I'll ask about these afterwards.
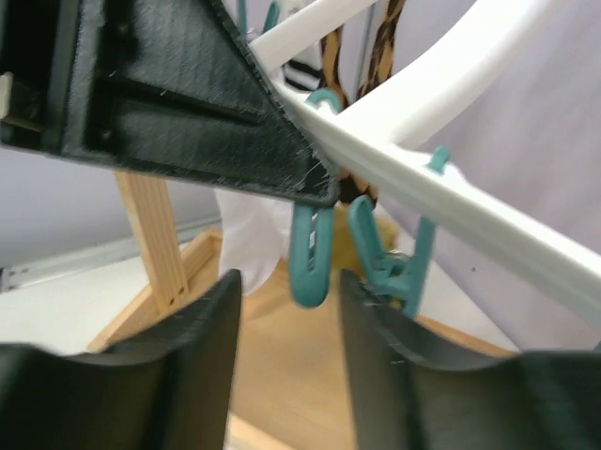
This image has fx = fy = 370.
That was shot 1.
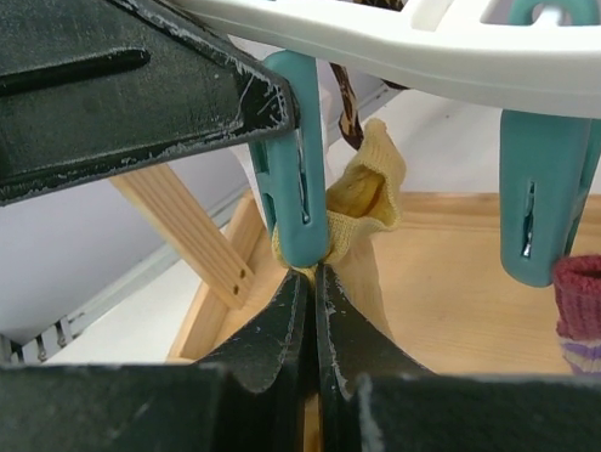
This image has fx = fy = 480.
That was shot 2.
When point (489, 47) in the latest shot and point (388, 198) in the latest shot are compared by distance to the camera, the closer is point (489, 47) in the latest shot.
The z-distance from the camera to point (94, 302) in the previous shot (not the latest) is 20.4 inches.
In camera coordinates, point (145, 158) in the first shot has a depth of 4.1 inches.
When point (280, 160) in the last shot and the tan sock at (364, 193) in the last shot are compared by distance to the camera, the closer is point (280, 160) in the last shot.
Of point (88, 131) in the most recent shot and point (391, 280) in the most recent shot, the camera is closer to point (88, 131) in the most recent shot.
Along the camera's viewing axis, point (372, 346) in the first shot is 3.5 inches out.
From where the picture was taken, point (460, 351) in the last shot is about 17.2 inches away.
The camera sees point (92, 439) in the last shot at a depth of 1.2 inches.
